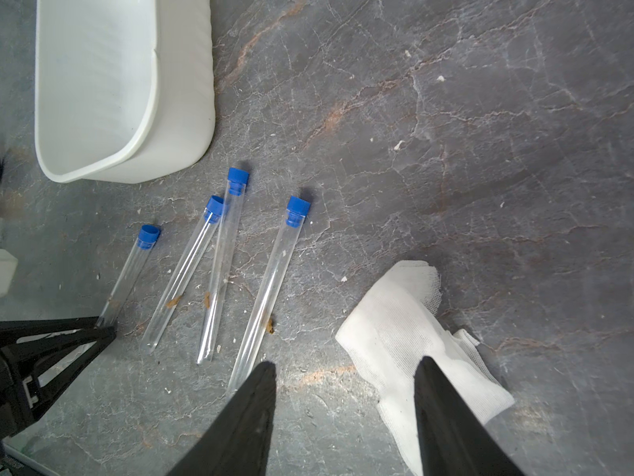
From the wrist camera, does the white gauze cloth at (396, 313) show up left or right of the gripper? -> right
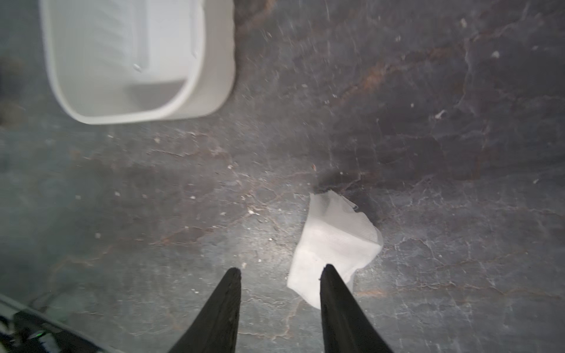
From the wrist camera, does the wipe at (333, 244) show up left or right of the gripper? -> right
